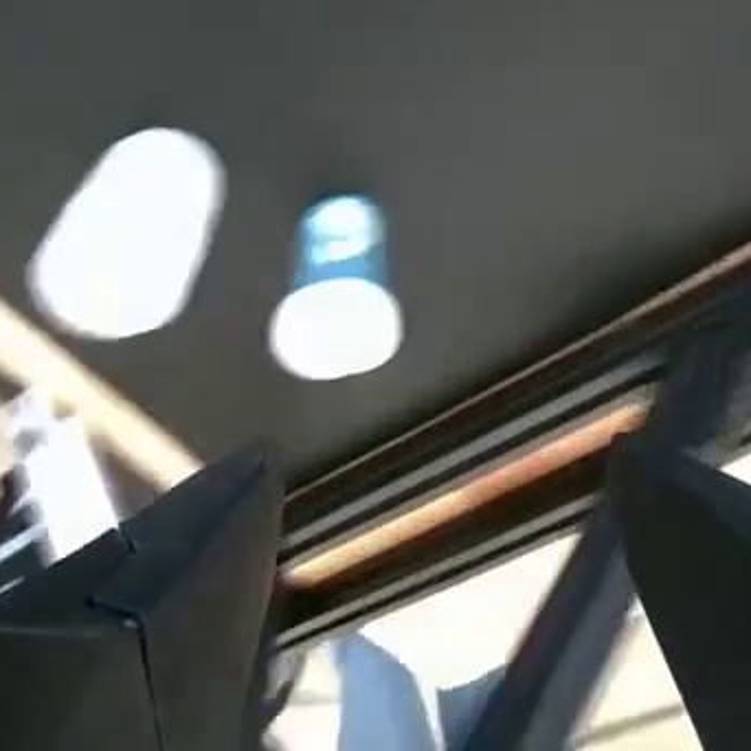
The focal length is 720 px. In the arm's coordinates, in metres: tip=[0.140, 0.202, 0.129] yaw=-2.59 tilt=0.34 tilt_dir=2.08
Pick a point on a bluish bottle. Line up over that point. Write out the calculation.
Bluish bottle: at (337, 290)
Spot straight below the gripper: (440, 130)
Offset right in the picture: about -0.027 m
Offset up in the picture: about -0.017 m
Picture right, in the arm's axes = (cos(yaw), sin(yaw)) = (cos(-2.59), sin(-2.59)) = (-0.852, -0.524)
Picture up, in the arm's axes = (-sin(yaw), cos(yaw)) = (0.524, -0.852)
Move = offset right * picture right + offset up * picture up = -0.027 * (-0.852, -0.524) + (-0.017) * (0.524, -0.852) = (0.014, 0.029) m
Target = tip + move = (0.140, 0.202) + (0.014, 0.029) = (0.154, 0.231) m
Length of the move = sqrt(0.014^2 + 0.029^2) = 0.032 m
Lined up already (within 0.02 m)? 0.032 >= 0.02, so no
